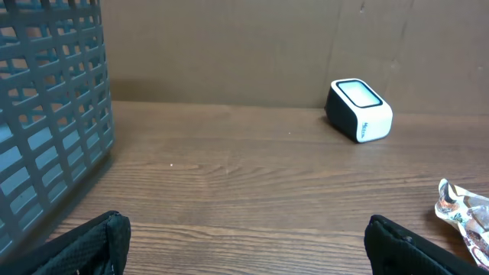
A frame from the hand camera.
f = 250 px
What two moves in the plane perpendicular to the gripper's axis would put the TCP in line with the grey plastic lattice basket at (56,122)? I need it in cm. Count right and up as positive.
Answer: (-19.4, -2.5)
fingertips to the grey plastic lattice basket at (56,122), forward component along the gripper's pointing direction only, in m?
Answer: 0.164
